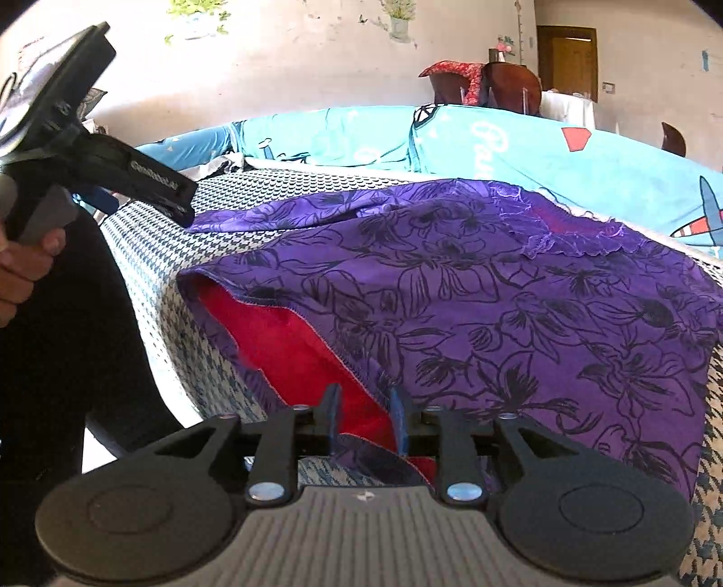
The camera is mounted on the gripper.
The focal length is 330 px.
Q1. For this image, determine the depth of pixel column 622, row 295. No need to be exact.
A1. about 27 centimetres

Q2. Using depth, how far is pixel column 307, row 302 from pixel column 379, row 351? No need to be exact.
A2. about 9 centimetres

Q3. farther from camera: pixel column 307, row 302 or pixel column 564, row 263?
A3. pixel column 564, row 263

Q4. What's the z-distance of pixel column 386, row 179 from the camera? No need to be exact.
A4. about 68 centimetres

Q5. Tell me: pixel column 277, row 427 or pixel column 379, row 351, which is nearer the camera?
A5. pixel column 277, row 427

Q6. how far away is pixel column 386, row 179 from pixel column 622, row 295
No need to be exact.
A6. about 54 centimetres

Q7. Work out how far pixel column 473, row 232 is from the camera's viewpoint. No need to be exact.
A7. about 42 centimetres

